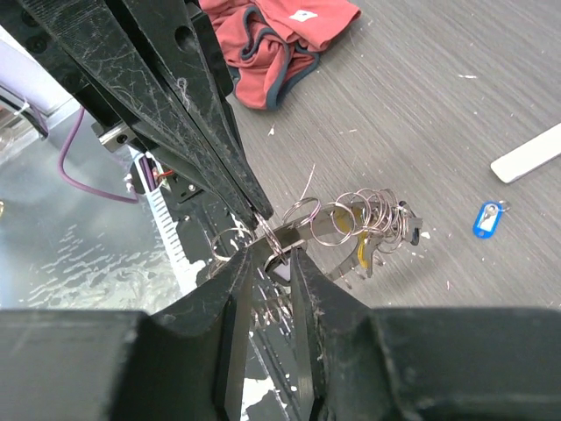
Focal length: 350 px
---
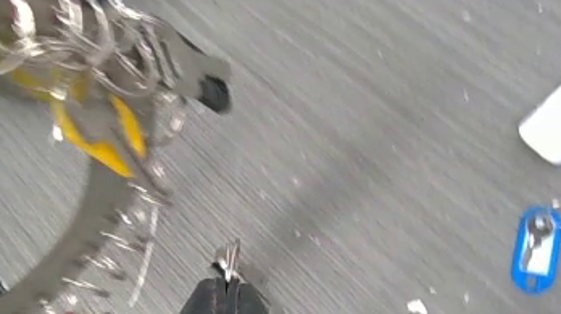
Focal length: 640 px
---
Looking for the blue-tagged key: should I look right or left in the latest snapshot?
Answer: right
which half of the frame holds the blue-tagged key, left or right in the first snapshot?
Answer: right
